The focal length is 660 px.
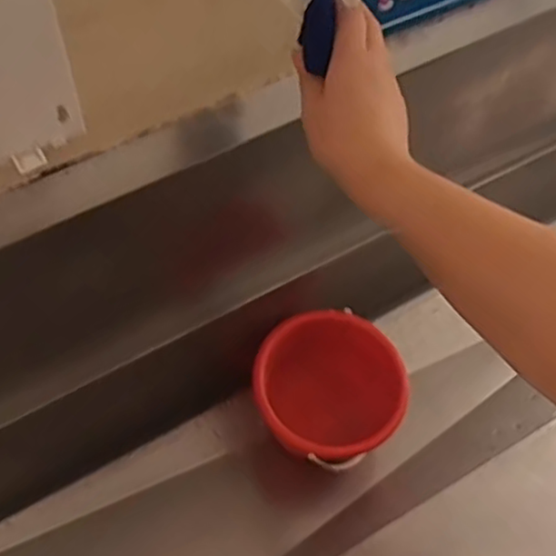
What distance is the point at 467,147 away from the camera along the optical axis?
0.984 meters

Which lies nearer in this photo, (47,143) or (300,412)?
(47,143)

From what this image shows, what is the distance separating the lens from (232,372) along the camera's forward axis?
112.5 cm

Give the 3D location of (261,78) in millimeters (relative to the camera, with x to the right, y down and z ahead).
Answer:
(-17, -194, 660)

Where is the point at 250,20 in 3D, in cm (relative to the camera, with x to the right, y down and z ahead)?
(-2.6, -22.9, 60.6)

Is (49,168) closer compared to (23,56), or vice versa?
(23,56)

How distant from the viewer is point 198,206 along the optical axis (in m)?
0.813

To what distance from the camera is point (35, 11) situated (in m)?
0.472

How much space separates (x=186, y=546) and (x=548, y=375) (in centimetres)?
82.2

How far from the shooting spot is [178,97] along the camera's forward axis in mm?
610

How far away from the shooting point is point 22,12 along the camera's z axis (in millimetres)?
466

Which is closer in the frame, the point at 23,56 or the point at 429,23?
the point at 23,56

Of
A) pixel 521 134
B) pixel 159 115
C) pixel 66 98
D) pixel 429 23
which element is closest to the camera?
pixel 66 98

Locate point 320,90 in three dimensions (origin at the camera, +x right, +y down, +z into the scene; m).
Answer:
(0.028, -0.127, 0.461)

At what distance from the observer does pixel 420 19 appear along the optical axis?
712 mm

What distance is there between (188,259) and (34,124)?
0.316m

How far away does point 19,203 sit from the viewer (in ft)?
1.895

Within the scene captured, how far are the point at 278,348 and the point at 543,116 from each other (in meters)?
0.496

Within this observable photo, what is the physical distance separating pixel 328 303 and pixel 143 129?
571 mm

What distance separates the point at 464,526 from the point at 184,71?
517 mm

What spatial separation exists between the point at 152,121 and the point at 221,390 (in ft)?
2.006

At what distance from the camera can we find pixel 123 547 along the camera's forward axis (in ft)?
3.239

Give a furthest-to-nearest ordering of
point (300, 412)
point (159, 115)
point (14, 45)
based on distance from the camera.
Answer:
point (300, 412) → point (159, 115) → point (14, 45)
